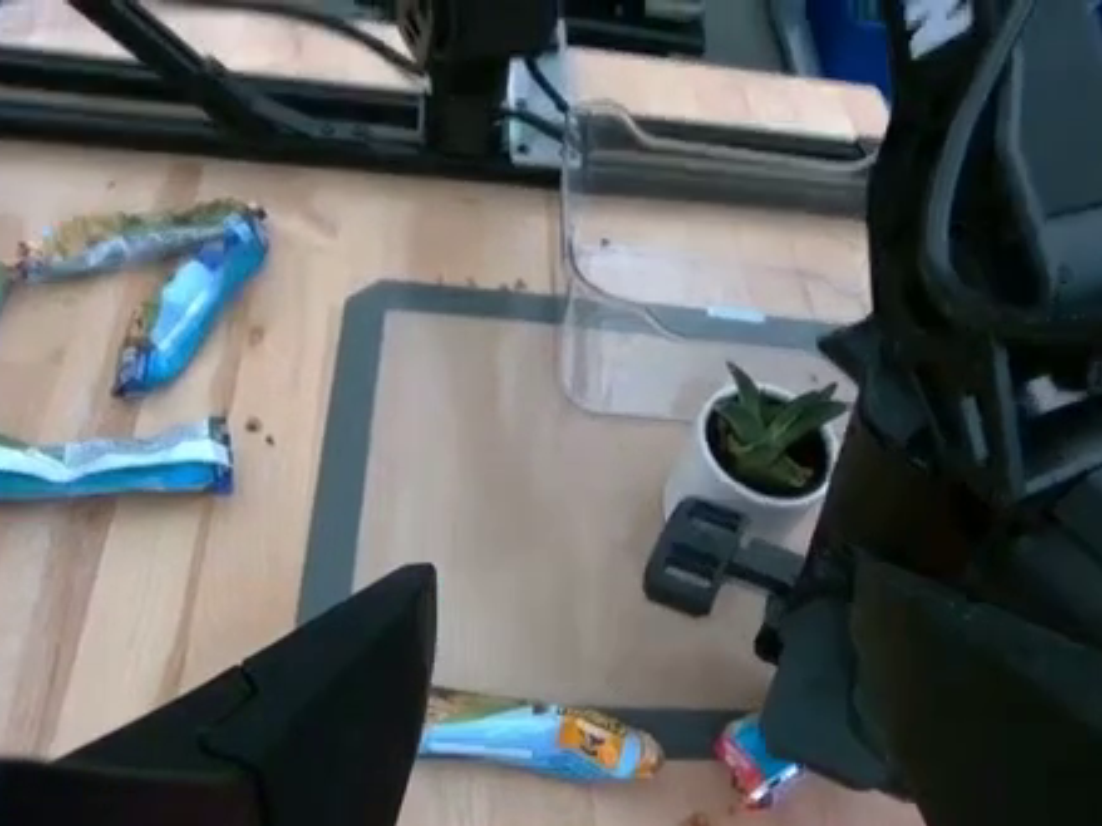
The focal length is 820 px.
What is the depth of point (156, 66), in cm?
50.0
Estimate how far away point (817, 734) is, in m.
0.280
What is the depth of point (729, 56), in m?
2.305
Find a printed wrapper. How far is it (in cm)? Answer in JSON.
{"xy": [561, 741], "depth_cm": 35.8}
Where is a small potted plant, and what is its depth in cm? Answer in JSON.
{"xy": [756, 460], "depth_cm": 40.5}
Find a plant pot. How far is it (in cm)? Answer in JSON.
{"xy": [701, 478], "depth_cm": 40.7}
